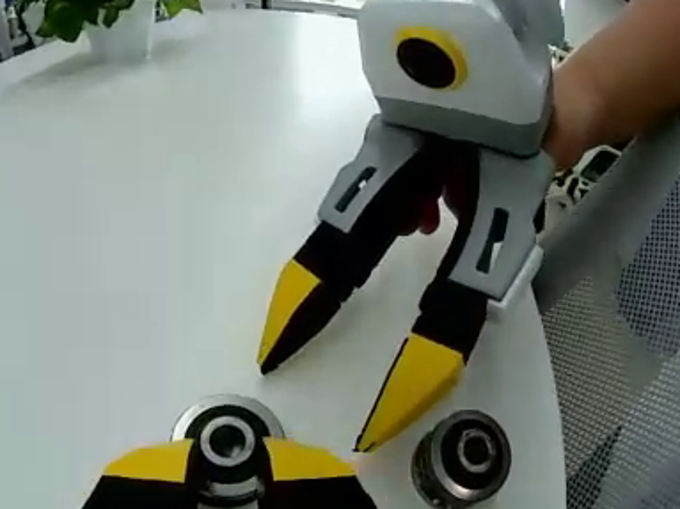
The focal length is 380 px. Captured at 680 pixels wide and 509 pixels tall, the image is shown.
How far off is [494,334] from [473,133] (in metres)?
0.124

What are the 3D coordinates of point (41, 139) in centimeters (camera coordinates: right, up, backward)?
(-31.1, 13.3, -29.8)

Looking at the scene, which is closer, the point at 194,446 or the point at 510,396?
the point at 194,446

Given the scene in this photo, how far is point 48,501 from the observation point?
90 mm

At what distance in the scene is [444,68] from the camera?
0.387ft

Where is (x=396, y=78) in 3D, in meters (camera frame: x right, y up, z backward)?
(0.024, 0.065, -0.130)

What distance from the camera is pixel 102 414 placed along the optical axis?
0.126 m

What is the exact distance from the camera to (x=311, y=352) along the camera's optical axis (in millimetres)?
176

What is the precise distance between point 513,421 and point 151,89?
53.0cm

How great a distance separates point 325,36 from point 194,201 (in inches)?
33.66

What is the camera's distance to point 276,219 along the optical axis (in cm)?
24.9

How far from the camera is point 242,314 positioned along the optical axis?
18.4 centimetres

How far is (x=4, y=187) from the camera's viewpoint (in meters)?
0.227

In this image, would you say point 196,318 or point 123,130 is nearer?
point 196,318

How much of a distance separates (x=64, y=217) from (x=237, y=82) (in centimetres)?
34.2

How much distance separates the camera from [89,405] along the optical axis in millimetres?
127

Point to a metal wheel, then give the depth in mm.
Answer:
(226, 433), 119 mm

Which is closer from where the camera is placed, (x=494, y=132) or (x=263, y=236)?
(x=494, y=132)
